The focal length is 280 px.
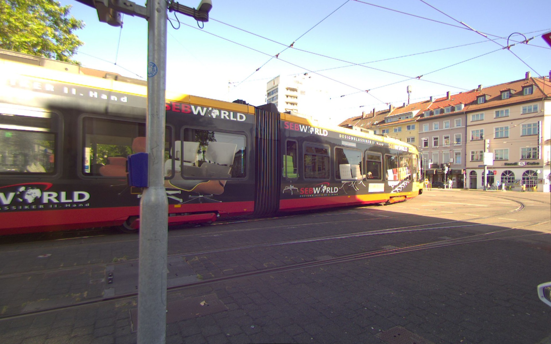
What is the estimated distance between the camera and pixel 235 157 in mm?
7727

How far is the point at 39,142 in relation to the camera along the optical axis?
727 cm

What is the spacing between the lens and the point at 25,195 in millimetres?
5130

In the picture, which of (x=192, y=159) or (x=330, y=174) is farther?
(x=330, y=174)

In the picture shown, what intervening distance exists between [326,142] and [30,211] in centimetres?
848

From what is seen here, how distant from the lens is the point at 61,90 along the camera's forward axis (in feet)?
18.1

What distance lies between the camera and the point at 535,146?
45.2m

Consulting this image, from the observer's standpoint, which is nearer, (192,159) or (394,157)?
(192,159)

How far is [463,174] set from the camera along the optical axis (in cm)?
5493

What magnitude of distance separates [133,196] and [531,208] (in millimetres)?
15981

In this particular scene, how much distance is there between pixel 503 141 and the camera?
49.4 meters

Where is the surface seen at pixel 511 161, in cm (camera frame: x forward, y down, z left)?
(4819, -204, -3996)

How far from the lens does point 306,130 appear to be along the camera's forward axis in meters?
9.58

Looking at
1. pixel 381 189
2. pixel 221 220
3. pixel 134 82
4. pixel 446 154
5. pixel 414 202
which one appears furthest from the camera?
pixel 446 154

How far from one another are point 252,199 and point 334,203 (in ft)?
13.5

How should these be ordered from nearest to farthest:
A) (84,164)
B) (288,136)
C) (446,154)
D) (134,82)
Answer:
1. (134,82)
2. (84,164)
3. (288,136)
4. (446,154)

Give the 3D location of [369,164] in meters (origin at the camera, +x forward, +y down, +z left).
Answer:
(17.81, -0.60, -5.78)

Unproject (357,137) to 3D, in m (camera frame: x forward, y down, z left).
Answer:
(11.98, -1.48, -3.40)

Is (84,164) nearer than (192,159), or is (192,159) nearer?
(84,164)

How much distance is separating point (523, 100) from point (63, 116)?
62206 millimetres

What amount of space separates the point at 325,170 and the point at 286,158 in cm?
303

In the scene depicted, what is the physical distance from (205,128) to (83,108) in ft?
8.51

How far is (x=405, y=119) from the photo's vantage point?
64.9 m
